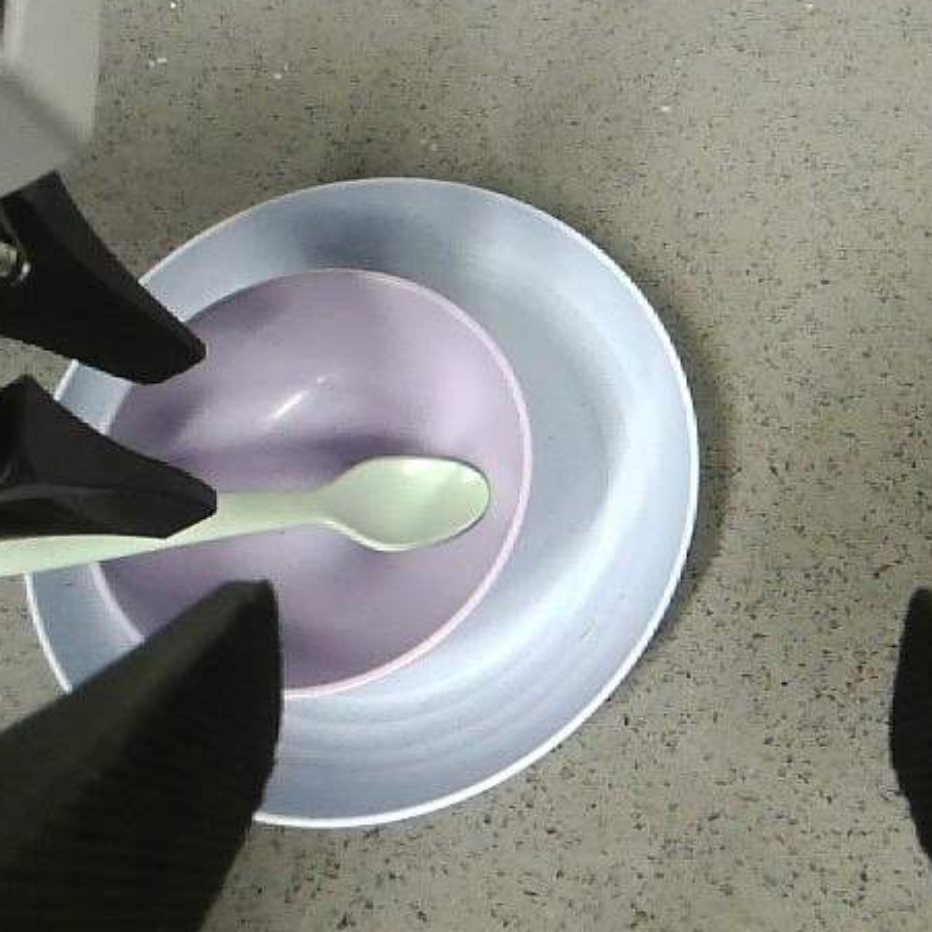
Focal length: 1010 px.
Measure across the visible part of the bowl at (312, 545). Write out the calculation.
True span: about 13.6 cm
Edge pixels: (306, 696), (323, 270)
Span in the image = sqrt((323 - 306)^2 + (696 - 270)^2) = 426 px
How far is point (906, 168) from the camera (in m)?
0.405
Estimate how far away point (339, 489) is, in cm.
33.2
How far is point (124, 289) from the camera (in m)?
0.281
